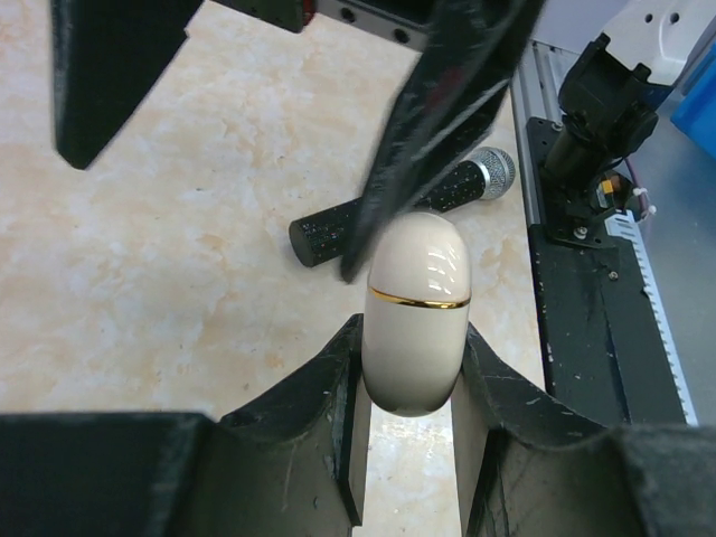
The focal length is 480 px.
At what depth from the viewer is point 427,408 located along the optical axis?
10.2cm

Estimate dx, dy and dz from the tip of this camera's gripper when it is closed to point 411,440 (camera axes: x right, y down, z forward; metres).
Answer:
(0.021, 0.097, 0.178)

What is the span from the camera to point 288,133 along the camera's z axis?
19.16 inches

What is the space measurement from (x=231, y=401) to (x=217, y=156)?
231 mm

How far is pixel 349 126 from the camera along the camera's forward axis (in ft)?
1.676

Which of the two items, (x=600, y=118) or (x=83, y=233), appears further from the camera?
(x=600, y=118)

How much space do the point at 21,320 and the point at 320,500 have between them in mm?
338

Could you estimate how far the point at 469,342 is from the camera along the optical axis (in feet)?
0.382

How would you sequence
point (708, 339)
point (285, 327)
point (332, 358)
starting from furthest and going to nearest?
point (708, 339)
point (285, 327)
point (332, 358)

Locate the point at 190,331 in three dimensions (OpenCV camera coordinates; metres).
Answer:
(-0.114, 0.044, 0.347)

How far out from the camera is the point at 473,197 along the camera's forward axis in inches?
17.66

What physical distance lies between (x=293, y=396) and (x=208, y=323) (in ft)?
0.924

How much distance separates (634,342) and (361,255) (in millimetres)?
367

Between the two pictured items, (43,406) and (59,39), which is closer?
(59,39)

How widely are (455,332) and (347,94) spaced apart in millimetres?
494

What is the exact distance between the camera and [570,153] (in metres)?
0.468

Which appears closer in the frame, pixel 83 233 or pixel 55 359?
pixel 55 359

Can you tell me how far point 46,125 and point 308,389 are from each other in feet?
1.475

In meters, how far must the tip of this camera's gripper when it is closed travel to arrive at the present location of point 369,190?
0.047

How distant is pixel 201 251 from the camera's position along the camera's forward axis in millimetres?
387

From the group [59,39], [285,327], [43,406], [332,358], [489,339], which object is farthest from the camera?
[489,339]

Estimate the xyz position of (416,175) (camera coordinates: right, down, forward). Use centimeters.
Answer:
(1.8, -2.8, 14.4)

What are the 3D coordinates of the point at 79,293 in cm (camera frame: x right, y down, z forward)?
(-18.9, 1.7, 35.0)

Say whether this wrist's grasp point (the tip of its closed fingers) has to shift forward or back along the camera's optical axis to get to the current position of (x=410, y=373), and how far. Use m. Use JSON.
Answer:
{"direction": "back", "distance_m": 0.052}

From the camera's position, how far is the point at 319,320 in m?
0.370

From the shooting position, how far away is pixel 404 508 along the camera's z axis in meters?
0.300

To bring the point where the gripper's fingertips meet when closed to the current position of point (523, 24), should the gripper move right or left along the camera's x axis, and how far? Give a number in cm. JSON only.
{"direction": "right", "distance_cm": 2.8}
